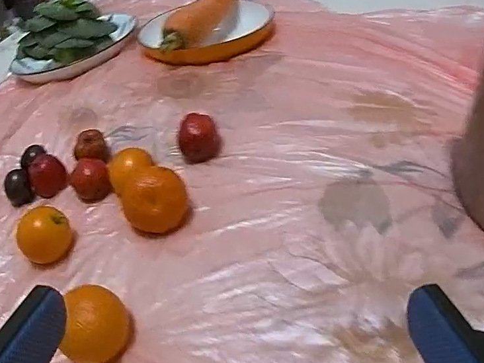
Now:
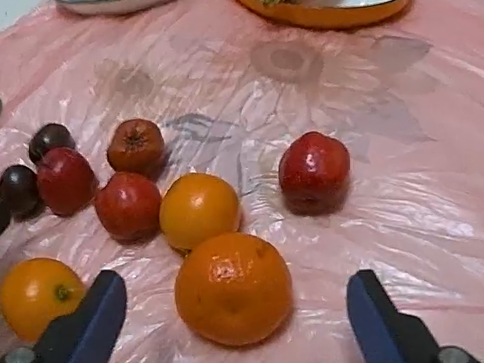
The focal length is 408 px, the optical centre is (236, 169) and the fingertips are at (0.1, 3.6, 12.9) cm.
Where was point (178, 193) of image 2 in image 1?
[118, 160]
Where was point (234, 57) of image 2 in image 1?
[146, 90]
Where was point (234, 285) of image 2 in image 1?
[151, 185]
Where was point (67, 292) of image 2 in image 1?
[58, 219]
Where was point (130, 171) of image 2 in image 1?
[89, 157]
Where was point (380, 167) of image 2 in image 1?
[241, 128]
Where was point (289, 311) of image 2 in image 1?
[190, 207]
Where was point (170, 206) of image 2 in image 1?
[114, 169]
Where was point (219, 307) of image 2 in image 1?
[145, 199]
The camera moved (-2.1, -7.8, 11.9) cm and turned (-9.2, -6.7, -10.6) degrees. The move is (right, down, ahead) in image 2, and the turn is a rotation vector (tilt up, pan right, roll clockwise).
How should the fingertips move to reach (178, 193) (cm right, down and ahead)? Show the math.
Same point in image 1: (118, 160)
Lens distortion: small
Without the rotation = (118, 160) rotated by (9.2, 6.7, 10.6) degrees = (176, 78)
Shift in y = 78 - 193 = -115 px
Pixels from centre = 78 - 169 = -91 px
Depth = (focal length * move down - pixels from centre * move ahead) / shift = (408 * (-7.8) - (-91) * 11.9) / (-115) = (-3182.4 - (-1082.9)) / (-115) = -2099.5 / (-115) = 18.3 cm
Right of the camera = (x - centre x) * depth / focal length = (178 - 236) * 18.3 / 408 = -2.6 cm
Down from the camera = (y - centre y) * depth / focal length = (193 - 169) * 18.3 / 408 = 1.1 cm
From the fingertips = (right, down, depth) - fingertips = (-2.6, 1.1, 18.3) - (0.1, 3.6, 12.9) = (-2.7, -2.5, 5.4) cm
Between the fingers? no
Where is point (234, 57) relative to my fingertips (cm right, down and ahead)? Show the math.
Same point in image 1: (146, 90)
Lens distortion: small
Without the rotation = (146, 90) rotated by (9.2, 6.7, 10.6) degrees = (214, 10)
Shift in y = 10 - 57 = -47 px
Pixels from centre = 10 - 169 = -159 px
Depth = (focal length * move down - pixels from centre * move ahead) / shift = (408 * (-7.8) - (-159) * 11.9) / (-47) = (-3182.4 - (-1892.1)) / (-47) = -1290.3 / (-47) = 27.5 cm
Right of the camera: about -0.1 cm
Down from the camera: about -7.7 cm
From the fingertips = (right, down, depth) - fingertips = (-0.1, -7.7, 27.5) - (0.1, 3.6, 12.9) = (-0.2, -11.3, 14.6) cm
Between the fingers? no
